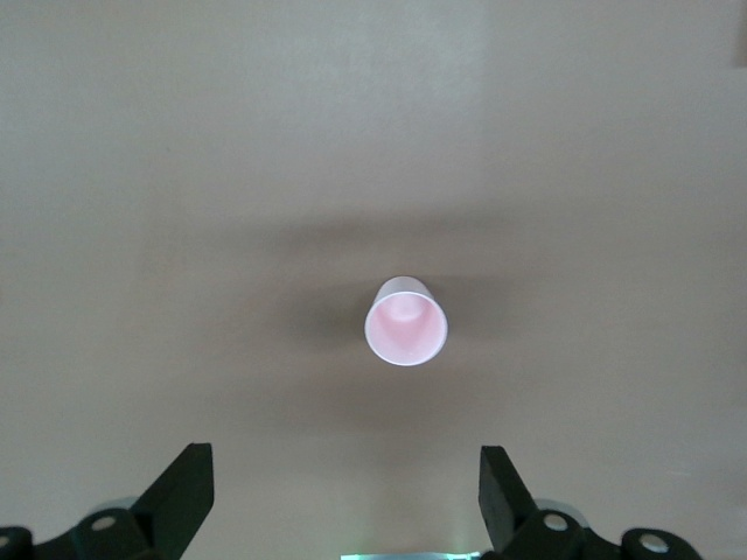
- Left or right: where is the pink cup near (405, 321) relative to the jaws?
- Right, that's it.
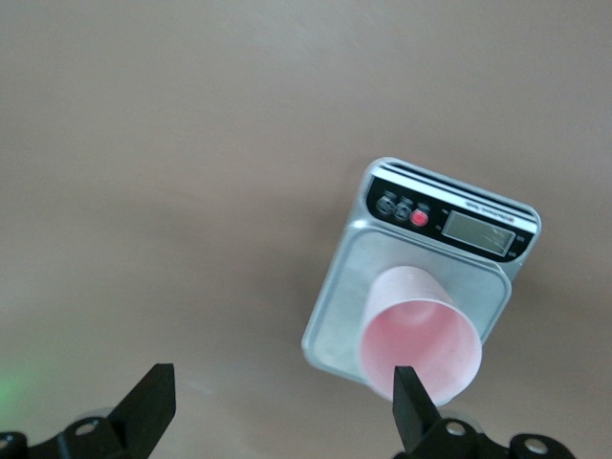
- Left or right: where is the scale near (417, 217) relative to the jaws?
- Right, that's it.
